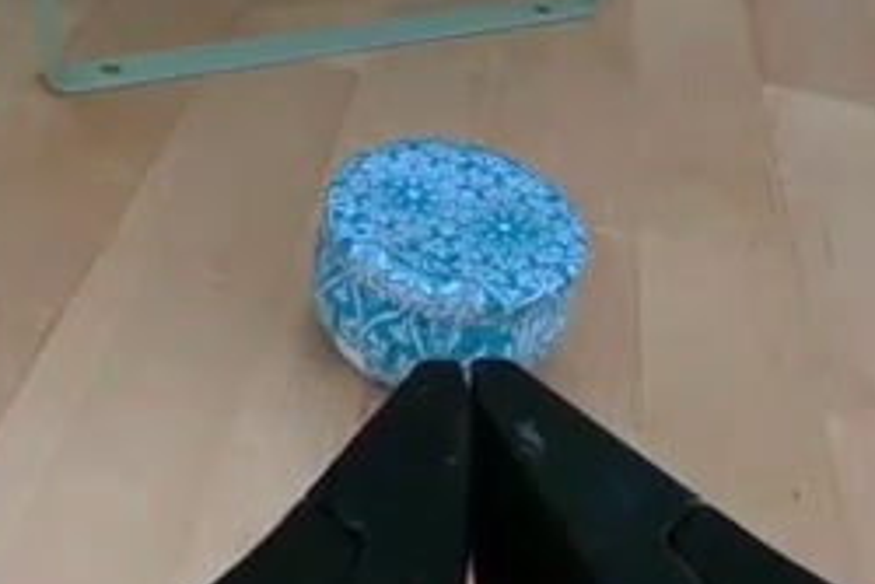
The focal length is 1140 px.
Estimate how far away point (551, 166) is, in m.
0.35
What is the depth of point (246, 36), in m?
0.39
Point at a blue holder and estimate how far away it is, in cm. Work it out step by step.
Location: (449, 257)
Opposite edges: (316, 262), (582, 262)
Span in the image = 582 - 316 = 266 px
Actual span ≈ 6.0 cm
Depth = focal length * actual span / span in the image = 1140 * 6.0 / 266 = 25.7 cm
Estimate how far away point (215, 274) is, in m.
0.29
